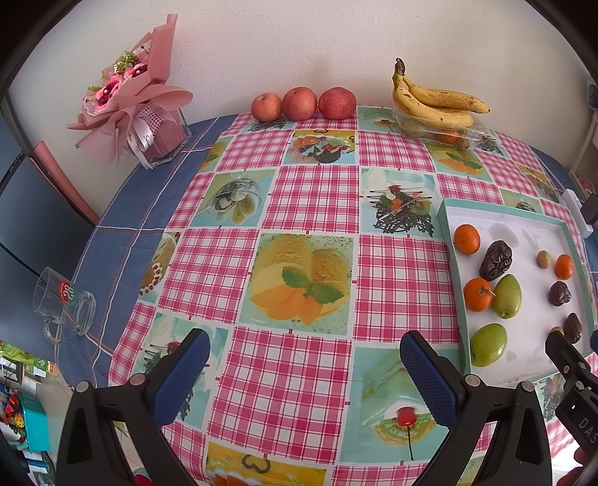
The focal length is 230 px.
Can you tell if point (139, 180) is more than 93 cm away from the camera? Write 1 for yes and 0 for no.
0
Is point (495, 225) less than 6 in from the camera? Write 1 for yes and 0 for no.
0
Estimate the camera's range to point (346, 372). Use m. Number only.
0.195
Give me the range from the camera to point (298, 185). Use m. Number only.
0.318
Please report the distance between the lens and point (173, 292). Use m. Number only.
0.263
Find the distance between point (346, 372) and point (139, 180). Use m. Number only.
0.576
